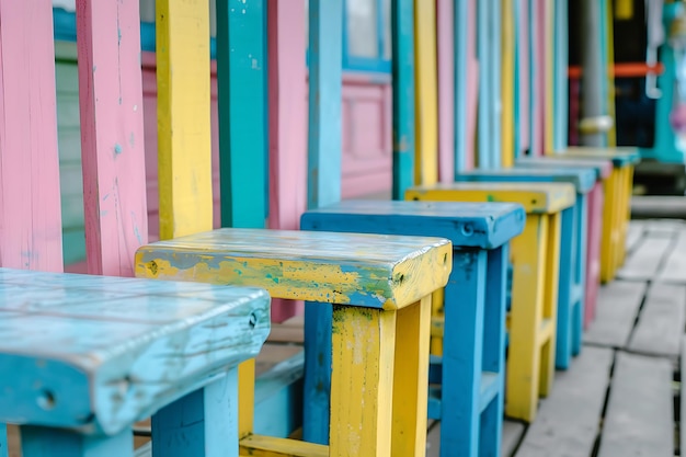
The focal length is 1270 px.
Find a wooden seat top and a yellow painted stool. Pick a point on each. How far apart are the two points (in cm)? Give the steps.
Wooden seat top: at (307, 263), depth ≈ 148.7 cm
Yellow painted stool: at (524, 281), depth ≈ 226.0 cm
Gap in the image plane ≈ 36.9 cm
Depth gap = 226.0 - 148.7 = 77.3 cm
Straight-line distance = √(gap in the image plane² + depth gap²) = √(36.9² + 77.3²) = 85.7 cm
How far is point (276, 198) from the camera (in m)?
1.857
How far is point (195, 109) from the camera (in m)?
1.687
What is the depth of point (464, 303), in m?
1.823
